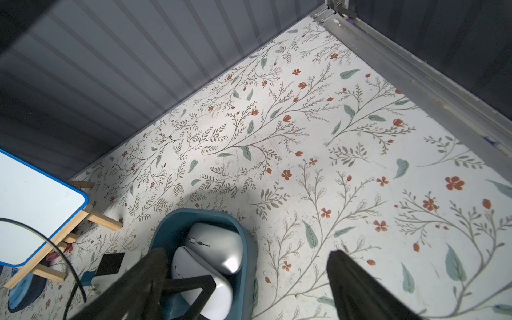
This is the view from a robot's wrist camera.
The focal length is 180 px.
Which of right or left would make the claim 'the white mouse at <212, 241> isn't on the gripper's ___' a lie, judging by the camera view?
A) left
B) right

A

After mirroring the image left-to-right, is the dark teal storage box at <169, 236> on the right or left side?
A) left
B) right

B

